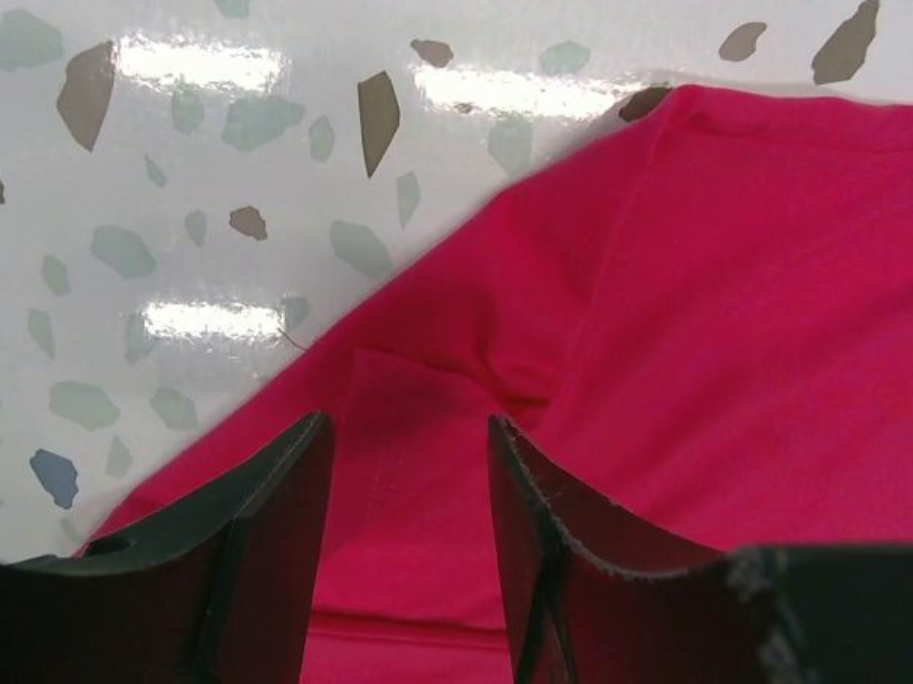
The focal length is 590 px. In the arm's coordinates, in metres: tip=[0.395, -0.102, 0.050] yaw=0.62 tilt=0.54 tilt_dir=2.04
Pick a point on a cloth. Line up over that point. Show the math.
Cloth: pixel (683, 303)
Spot straight below the gripper: (403, 378)
Offset right in the image ≈ 0.088 m
Offset up in the image ≈ 0.021 m
Image right, in the arm's axes = (cos(yaw), sin(yaw)) = (cos(0.62), sin(0.62)) = (0.814, 0.581)
Image up, in the arm's axes = (-sin(yaw), cos(yaw)) = (-0.581, 0.814)
Move = offset right × image right + offset up × image up = 0.088 × (0.814, 0.581) + 0.021 × (-0.581, 0.814) = (0.059, 0.068) m
New position = tip + move = (0.395, -0.102) + (0.059, 0.068) = (0.454, -0.034) m
Distance to move = √(0.059² + 0.068²) = 0.090 m
Already lined up (within 0.02 m)? 0.090 ≥ 0.02, so no
